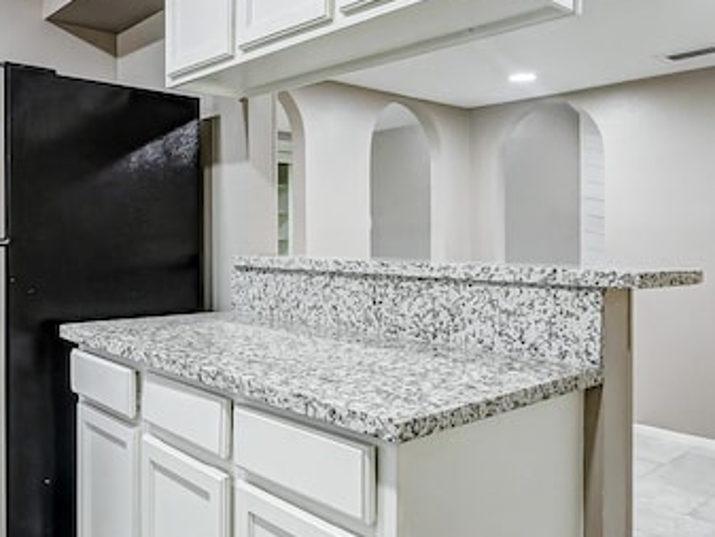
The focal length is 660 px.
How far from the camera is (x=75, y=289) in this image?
1.93m

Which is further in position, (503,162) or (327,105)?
(503,162)

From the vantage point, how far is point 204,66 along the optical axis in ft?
6.10

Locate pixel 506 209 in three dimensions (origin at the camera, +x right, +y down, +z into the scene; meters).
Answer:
(1.32, -0.54, 6.16)

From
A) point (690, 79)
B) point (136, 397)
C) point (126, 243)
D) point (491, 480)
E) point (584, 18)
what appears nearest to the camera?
point (491, 480)

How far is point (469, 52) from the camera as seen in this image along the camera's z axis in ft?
12.6

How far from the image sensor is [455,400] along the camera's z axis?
1061 millimetres

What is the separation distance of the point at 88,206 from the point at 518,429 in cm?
142

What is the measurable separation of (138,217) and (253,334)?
2.11 feet

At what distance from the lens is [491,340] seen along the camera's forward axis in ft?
4.89

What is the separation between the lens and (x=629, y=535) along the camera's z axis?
4.73 ft

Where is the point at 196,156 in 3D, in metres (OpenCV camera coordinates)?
(-0.57, -0.39, 2.25)

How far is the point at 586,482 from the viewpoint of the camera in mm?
1371

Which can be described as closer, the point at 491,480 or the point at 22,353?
the point at 491,480

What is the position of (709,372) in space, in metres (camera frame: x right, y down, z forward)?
(2.06, 0.62, 4.16)

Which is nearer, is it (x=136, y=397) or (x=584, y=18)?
(x=136, y=397)

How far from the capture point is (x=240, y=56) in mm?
1747

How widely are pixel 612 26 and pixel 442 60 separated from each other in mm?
971

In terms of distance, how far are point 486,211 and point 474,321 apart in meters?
4.23

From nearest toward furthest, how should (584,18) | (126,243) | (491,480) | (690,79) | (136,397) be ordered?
(491,480)
(136,397)
(126,243)
(584,18)
(690,79)

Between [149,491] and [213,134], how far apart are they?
1.30 m

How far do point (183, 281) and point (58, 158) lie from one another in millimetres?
592

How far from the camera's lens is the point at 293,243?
394cm
